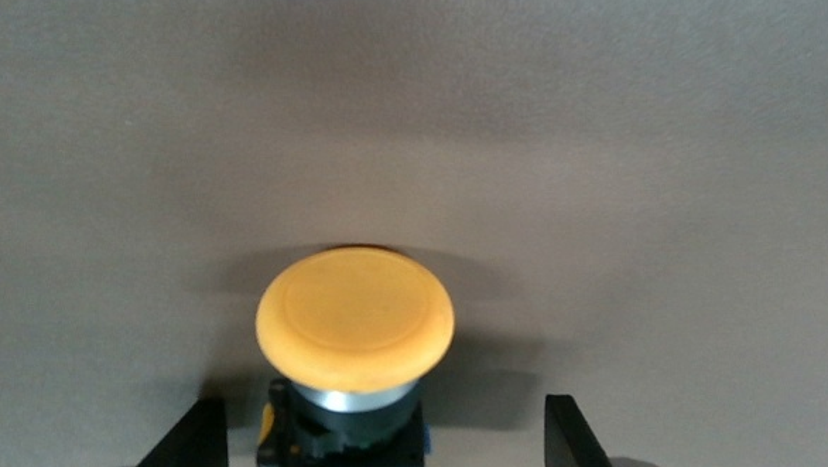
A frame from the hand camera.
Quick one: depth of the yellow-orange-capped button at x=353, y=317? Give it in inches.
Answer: about 4.2 inches
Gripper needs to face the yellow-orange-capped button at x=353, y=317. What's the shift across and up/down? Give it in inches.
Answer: left 0.1 inches, then up 1.8 inches
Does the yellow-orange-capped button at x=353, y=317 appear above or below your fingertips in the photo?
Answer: above
